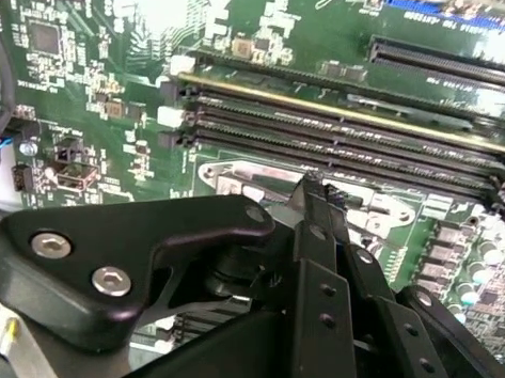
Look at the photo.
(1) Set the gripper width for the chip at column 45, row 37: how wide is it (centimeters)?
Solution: 1.3
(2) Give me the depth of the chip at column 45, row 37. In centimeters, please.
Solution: 17.4
